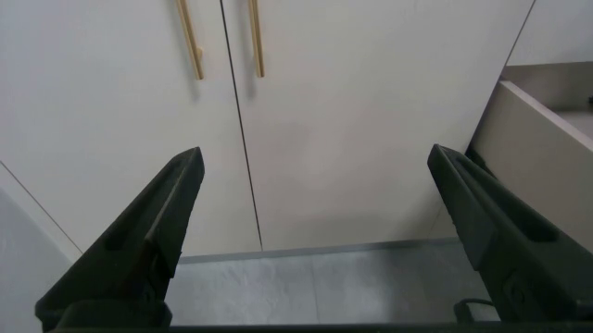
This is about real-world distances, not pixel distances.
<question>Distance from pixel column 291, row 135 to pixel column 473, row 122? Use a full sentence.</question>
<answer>The 3D distance between pixel column 473, row 122 and pixel column 291, row 135 comes to 10.9 inches.</answer>
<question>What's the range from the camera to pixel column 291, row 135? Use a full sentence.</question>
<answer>Relative to the camera, pixel column 291, row 135 sits at a depth of 17.0 inches.</answer>
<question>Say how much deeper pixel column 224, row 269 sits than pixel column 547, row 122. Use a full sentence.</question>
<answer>The range offset of pixel column 224, row 269 beyond pixel column 547, row 122 is 14.4 inches.</answer>
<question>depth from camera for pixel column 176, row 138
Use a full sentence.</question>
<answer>The depth of pixel column 176, row 138 is 16.3 inches.</answer>
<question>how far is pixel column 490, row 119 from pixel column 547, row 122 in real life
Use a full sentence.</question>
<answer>Measured point to point, pixel column 547, row 122 and pixel column 490, row 119 are 3.9 inches apart.</answer>
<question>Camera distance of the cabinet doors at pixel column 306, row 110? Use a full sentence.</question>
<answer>The estimated depth of the cabinet doors at pixel column 306, row 110 from the camera is 16.0 inches.</answer>
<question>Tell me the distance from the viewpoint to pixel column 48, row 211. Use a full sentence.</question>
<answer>The distance from the camera to pixel column 48, row 211 is 18.6 inches.</answer>
